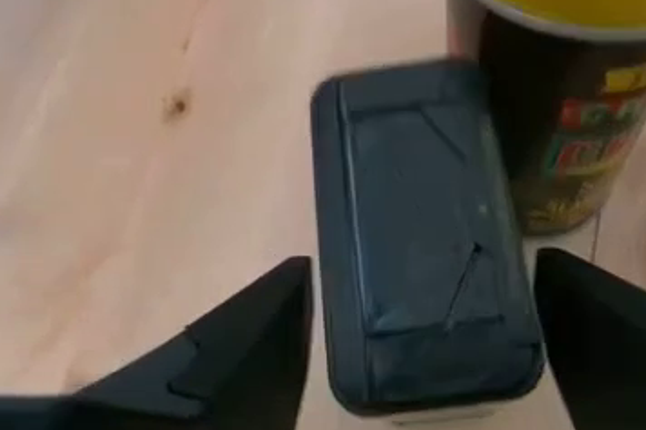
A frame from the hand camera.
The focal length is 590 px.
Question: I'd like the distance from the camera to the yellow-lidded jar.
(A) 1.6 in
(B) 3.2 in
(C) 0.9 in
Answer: (B) 3.2 in

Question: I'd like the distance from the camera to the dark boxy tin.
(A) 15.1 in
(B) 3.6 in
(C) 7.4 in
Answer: (B) 3.6 in

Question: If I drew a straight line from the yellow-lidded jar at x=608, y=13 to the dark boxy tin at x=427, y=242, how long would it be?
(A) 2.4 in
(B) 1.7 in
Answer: (B) 1.7 in

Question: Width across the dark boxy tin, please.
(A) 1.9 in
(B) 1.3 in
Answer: (B) 1.3 in

